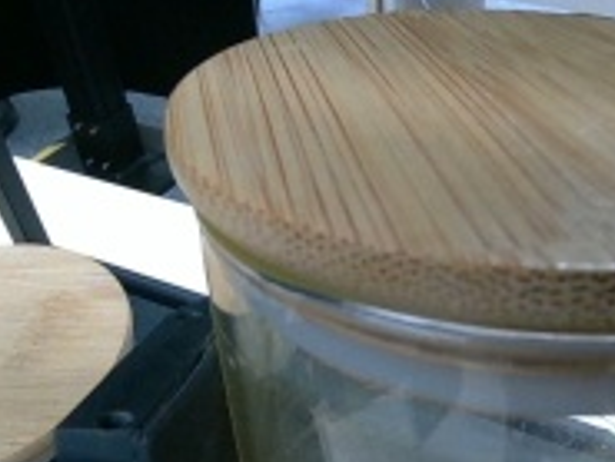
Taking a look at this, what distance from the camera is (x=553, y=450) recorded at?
0.169ft

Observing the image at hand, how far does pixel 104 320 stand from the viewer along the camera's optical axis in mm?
160

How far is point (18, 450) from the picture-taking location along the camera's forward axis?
0.448ft

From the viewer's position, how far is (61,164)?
1535mm

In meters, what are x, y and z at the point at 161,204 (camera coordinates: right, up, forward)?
(-0.068, 0.012, 0.366)

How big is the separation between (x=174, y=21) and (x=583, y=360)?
1.332 metres

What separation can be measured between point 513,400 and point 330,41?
0.052m

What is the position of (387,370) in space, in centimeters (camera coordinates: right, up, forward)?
(0.6, -1.0, 5.3)

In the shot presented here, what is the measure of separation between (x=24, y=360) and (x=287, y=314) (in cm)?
11.2

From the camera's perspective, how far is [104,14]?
1.374 meters

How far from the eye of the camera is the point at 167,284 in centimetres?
29.6

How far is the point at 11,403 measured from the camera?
14.5 cm

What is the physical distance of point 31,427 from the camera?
14.0cm

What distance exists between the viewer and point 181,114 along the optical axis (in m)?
0.070

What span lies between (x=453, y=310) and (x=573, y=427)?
1.3cm

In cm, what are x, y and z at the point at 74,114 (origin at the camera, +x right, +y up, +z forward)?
(-42.6, 21.5, 146.6)

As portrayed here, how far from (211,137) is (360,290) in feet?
0.072
